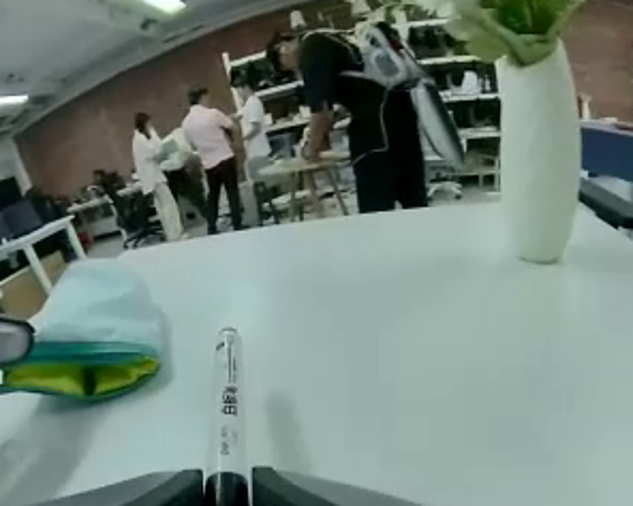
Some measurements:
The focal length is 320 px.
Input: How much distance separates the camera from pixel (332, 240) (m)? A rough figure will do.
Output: 0.45 meters
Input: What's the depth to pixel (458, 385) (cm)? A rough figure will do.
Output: 19 centimeters
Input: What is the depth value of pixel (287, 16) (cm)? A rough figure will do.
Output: 391 centimeters
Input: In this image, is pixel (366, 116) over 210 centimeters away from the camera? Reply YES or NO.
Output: NO
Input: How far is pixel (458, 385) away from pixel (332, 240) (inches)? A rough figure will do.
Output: 11 inches
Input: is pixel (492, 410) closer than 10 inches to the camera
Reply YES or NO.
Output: YES
